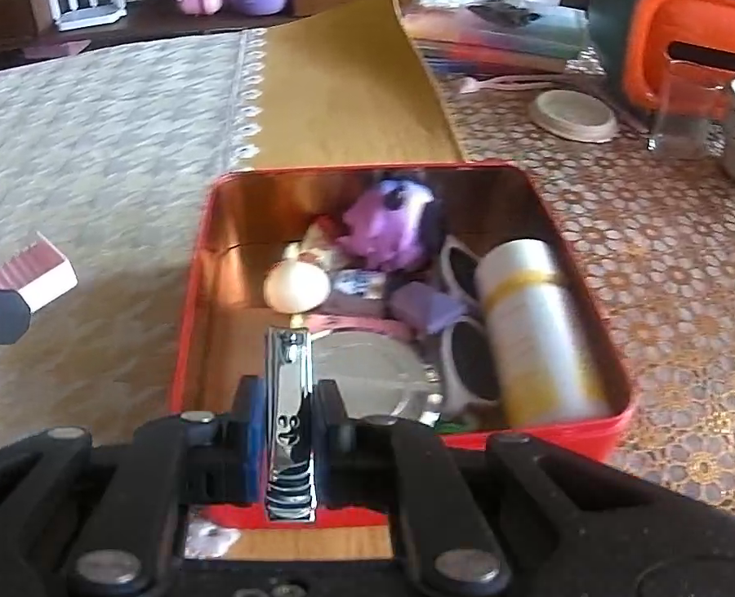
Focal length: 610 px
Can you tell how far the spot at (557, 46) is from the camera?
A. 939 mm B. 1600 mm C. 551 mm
C
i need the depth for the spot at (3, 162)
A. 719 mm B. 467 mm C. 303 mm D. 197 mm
B
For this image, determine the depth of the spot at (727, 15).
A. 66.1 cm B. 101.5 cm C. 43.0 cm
C
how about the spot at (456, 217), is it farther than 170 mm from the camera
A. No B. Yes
B
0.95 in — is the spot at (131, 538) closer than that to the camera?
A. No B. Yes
A
